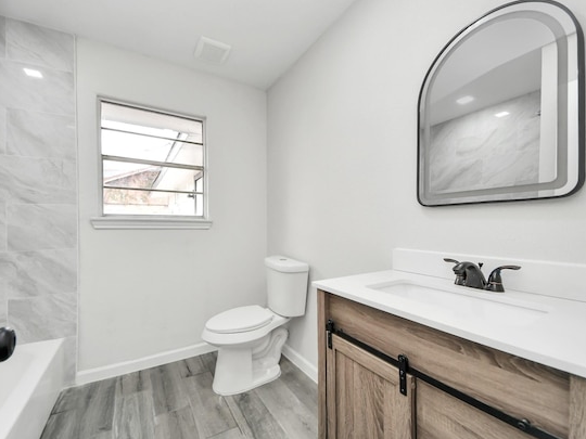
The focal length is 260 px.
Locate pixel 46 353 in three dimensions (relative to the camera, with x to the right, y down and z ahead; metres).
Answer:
(-1.52, 0.83, 1.53)

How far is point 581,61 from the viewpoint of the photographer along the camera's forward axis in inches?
33.6

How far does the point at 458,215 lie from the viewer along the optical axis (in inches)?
44.8

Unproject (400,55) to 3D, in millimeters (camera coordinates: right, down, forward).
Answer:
(537, -823, 1358)

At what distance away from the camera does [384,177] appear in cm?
142

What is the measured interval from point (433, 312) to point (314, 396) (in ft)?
4.24

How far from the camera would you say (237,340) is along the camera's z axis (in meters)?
1.64

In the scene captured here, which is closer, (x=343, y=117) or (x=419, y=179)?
(x=419, y=179)

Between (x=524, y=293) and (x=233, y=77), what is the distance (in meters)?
2.43

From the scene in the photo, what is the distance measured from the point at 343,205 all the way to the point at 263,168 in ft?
3.68

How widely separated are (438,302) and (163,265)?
1.88 m

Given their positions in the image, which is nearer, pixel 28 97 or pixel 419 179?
pixel 419 179

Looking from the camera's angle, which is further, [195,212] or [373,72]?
[195,212]

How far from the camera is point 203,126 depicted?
7.42 ft

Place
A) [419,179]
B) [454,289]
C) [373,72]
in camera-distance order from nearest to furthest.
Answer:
[454,289] < [419,179] < [373,72]

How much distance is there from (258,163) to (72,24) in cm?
158

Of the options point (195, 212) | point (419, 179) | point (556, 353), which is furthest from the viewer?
point (195, 212)

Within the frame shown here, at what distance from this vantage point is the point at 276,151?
2376 mm

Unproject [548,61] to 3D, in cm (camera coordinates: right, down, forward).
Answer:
(83, -52, 91)

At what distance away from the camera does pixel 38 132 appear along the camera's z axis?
1.64 m

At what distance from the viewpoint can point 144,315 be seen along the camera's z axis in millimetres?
1960

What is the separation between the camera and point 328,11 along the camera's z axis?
5.47 feet

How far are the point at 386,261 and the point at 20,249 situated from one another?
2.24 metres
